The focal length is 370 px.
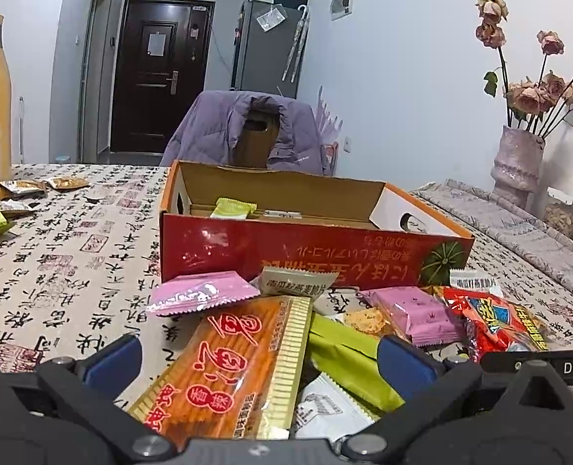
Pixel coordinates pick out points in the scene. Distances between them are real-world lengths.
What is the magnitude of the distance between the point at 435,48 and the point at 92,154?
364.0 cm

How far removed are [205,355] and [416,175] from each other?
143.3 centimetres

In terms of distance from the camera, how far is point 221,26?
13.776 ft

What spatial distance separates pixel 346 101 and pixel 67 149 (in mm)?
2359

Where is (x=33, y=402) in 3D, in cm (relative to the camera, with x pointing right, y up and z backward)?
(-6.3, -4.2, -6.9)

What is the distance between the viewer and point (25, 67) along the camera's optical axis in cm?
200.4

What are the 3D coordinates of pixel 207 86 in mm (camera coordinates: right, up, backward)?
(-1006, 1916, -4481)

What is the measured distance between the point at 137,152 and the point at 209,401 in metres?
4.827

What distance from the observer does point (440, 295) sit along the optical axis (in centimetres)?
35.4

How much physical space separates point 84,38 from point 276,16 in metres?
1.758

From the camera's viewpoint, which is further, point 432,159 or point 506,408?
point 432,159

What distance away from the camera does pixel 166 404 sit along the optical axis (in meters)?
0.170

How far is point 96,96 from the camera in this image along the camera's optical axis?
3.489m

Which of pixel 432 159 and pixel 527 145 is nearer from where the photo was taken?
pixel 527 145

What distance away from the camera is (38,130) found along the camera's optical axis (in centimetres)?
221.8

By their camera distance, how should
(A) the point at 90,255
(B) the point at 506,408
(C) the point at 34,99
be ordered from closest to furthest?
(B) the point at 506,408 → (A) the point at 90,255 → (C) the point at 34,99

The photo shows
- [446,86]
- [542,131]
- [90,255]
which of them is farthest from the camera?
[446,86]

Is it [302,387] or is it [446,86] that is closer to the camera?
[302,387]

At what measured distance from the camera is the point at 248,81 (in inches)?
117.61

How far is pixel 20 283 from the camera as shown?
0.266 meters

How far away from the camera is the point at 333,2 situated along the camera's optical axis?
2.292 m

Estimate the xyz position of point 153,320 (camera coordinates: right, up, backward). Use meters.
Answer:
(-0.101, -0.067, -0.264)

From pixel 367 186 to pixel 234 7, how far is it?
4.618 meters
